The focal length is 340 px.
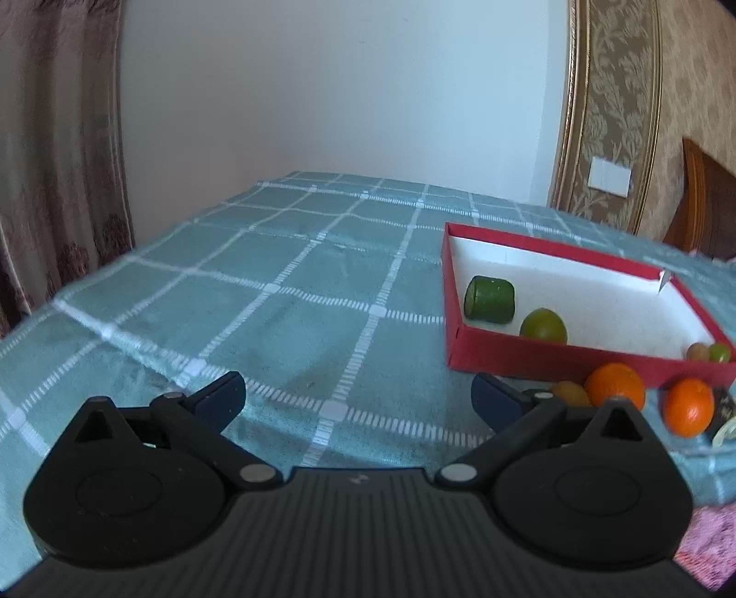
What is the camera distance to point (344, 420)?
0.551ft

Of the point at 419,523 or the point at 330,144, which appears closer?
the point at 419,523

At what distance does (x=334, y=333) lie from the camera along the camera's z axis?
234mm

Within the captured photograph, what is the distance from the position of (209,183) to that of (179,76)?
325 mm

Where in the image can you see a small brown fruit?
(571, 393)

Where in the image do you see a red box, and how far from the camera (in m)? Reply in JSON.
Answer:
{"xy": [543, 351], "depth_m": 0.180}

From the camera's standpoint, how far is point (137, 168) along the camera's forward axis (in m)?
0.800

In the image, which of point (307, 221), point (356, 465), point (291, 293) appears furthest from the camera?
point (307, 221)

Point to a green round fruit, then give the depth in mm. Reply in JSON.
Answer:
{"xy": [544, 325], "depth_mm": 199}

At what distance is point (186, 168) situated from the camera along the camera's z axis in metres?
0.820

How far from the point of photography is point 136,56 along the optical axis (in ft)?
2.098

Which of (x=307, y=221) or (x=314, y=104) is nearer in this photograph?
(x=307, y=221)

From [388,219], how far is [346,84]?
512 mm

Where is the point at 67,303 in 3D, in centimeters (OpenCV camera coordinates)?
(-26.3, 1.1, 22.7)

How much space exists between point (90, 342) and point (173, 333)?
0.071 metres

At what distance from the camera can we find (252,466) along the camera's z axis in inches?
2.48

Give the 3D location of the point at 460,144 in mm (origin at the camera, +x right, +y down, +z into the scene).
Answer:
(267, -388, 818)

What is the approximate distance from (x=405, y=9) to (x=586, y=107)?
21.17 inches

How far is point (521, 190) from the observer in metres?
0.878

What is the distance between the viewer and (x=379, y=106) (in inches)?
30.39

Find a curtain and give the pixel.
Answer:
[55,184]
